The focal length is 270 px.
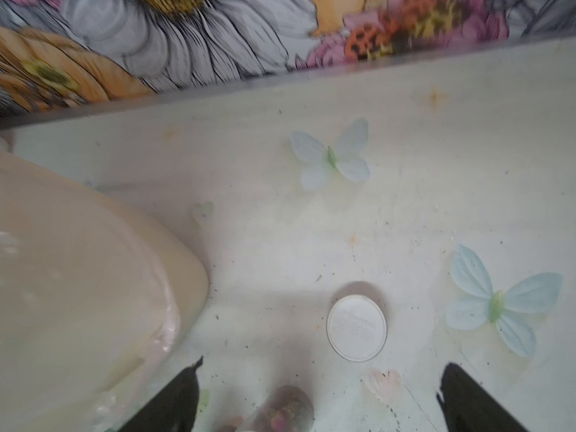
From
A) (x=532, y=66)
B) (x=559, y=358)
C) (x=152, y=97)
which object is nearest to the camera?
(x=559, y=358)

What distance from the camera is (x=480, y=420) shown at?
0.064 metres

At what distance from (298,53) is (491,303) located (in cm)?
39.5

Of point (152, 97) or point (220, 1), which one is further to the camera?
point (152, 97)

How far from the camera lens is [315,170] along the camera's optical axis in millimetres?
356

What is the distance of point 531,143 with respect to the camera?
28.7 cm

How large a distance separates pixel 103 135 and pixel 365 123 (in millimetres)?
423

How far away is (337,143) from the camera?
0.358 m

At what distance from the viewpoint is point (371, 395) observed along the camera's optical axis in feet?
0.891

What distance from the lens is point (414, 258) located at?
293 millimetres

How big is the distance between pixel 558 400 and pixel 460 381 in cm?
28.2

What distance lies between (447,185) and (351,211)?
0.119 meters

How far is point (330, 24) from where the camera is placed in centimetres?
35.7

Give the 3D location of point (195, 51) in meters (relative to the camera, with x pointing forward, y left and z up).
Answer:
(0.411, 0.129, 0.220)

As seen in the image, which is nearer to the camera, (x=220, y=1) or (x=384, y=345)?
(x=384, y=345)

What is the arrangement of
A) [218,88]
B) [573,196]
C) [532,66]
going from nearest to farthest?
[573,196], [532,66], [218,88]

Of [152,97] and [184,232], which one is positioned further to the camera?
[152,97]

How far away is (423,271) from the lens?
28.7 centimetres

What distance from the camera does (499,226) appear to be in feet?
0.901

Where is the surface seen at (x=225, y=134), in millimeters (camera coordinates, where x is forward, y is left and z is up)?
(413, 89, 112)

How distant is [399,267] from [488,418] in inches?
9.68

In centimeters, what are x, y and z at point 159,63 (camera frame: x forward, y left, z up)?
(43.2, 18.8, 21.1)

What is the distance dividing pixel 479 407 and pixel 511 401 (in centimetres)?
26.8
